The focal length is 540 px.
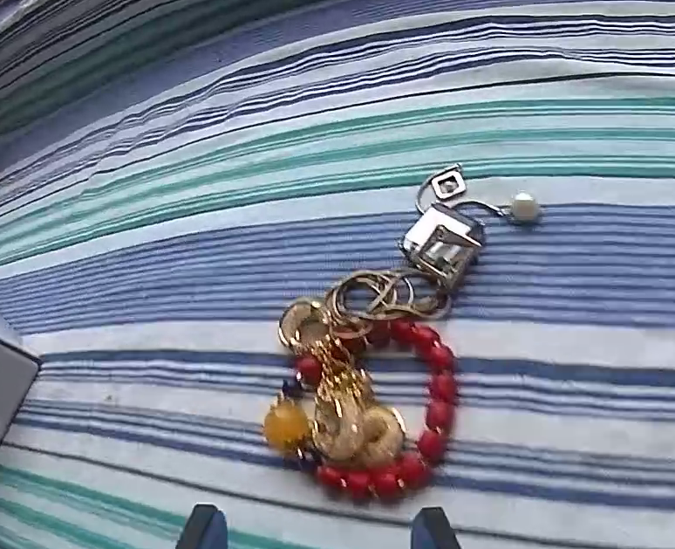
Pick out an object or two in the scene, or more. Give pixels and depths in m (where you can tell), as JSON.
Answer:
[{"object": "yellow bead", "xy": [286, 428], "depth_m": 0.178}, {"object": "red bead bracelet", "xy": [434, 401]}, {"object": "silver square charm", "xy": [443, 249], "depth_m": 0.193}]

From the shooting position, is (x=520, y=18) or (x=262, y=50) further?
(x=262, y=50)

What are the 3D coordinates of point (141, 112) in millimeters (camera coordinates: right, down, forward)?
(-144, -127, 376)

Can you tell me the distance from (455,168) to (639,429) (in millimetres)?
128

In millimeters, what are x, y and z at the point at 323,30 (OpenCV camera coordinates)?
(-8, -159, 324)

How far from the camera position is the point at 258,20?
37.6 cm

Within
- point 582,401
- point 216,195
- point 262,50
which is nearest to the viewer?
point 582,401

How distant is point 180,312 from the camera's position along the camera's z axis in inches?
9.68

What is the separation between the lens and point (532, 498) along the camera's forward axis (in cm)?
13.8

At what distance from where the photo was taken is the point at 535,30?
0.246m

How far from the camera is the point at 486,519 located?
140 millimetres

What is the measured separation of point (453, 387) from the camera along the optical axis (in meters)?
0.168

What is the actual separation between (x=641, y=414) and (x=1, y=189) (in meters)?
0.552

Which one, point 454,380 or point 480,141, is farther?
point 480,141

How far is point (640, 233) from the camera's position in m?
0.172

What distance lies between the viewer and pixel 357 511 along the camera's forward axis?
0.523ft

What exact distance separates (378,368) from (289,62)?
215 millimetres

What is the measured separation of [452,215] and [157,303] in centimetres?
14.7
